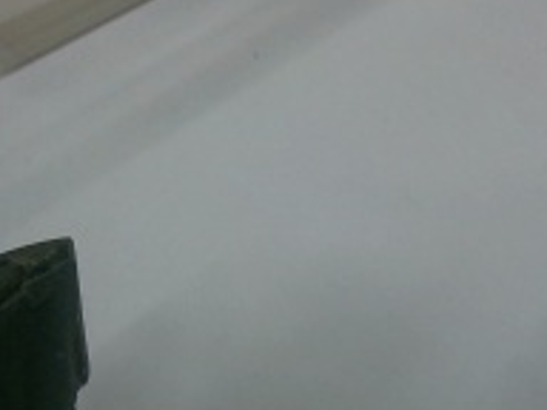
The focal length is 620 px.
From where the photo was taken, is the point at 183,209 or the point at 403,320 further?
the point at 183,209

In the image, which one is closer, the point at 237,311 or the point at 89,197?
the point at 237,311

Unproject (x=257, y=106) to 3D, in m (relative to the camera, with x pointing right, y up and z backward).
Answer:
(-0.004, 0.031, -0.201)

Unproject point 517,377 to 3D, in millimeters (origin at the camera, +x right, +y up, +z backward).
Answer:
(56, -39, -135)

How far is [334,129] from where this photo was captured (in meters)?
0.192

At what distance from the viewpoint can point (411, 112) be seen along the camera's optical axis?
0.636ft

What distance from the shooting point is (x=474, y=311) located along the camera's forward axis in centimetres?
14.7

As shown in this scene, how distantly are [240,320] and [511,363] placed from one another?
0.065m

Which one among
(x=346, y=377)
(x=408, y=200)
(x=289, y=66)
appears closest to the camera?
(x=346, y=377)

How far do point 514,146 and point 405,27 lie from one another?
2.62 inches

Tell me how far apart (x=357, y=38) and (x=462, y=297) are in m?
0.109

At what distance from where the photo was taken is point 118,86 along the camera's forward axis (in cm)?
21.3

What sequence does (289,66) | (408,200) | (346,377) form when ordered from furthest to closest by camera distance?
(289,66) → (408,200) → (346,377)

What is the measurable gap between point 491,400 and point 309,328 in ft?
0.148

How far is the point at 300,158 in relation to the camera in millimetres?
185

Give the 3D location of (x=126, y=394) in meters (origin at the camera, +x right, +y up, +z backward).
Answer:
(-0.033, -0.043, -0.142)

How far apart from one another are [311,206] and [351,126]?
34mm

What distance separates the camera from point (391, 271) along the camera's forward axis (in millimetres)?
156

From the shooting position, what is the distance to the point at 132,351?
0.488 ft

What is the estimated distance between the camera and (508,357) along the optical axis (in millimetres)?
139

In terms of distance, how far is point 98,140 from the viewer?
0.645 ft

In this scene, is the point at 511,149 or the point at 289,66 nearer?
the point at 511,149

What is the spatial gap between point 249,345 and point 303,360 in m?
0.014
